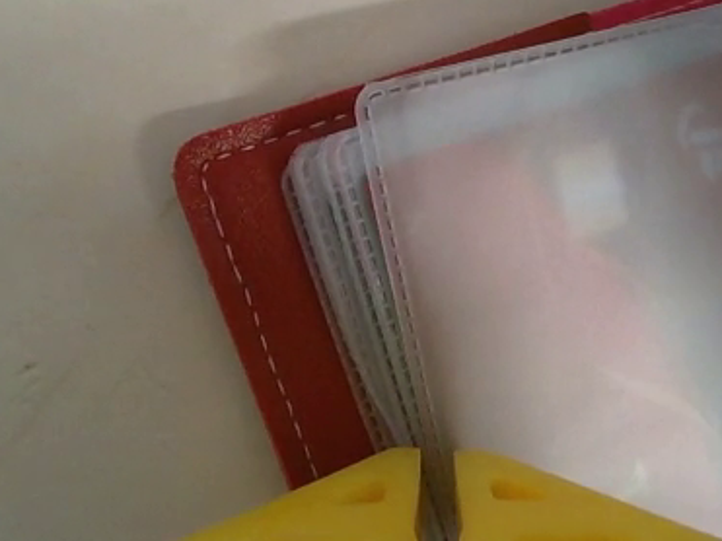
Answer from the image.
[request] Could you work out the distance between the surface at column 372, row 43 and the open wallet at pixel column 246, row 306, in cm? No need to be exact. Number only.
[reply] 4
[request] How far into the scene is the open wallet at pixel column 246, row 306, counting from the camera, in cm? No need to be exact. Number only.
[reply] 10
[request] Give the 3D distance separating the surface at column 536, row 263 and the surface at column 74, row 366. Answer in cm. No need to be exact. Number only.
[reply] 6
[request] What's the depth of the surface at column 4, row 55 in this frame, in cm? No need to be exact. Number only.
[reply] 9
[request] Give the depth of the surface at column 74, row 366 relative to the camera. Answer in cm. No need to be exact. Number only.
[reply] 10
